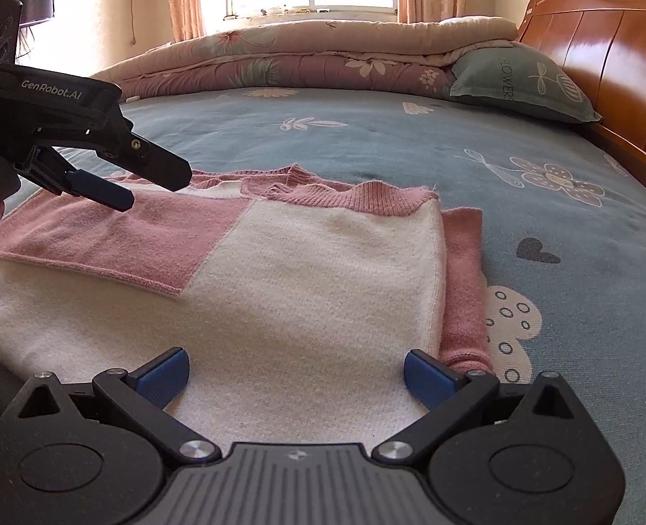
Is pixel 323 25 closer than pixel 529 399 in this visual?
No

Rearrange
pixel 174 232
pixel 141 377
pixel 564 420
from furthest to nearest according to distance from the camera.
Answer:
pixel 174 232
pixel 141 377
pixel 564 420

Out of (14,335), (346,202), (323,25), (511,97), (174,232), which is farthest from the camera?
(323,25)

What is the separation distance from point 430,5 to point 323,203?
2.446 metres

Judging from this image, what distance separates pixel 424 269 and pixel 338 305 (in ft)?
0.196

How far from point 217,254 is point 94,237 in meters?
0.109

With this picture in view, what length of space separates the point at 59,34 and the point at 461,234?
2.564 m

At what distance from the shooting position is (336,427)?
0.123 meters

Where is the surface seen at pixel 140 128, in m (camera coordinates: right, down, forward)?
(-0.374, -0.285, 0.587)

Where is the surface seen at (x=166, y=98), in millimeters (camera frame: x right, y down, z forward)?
(-507, -552, 928)

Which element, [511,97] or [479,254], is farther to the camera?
[511,97]

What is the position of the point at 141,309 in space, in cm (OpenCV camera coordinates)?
(-9.8, 2.5, 16.2)

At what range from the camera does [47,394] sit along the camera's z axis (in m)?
0.063

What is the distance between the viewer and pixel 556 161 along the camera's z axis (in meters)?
0.461

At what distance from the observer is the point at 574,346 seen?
161 millimetres

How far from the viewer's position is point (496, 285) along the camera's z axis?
208 millimetres

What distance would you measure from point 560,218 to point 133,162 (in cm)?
37.6

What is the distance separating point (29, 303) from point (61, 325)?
47 mm

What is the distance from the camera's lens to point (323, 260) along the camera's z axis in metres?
0.200

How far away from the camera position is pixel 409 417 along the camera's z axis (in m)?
0.126

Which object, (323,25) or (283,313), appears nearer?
(283,313)

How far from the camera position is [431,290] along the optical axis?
0.580 feet

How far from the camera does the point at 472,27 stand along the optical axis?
73.6cm
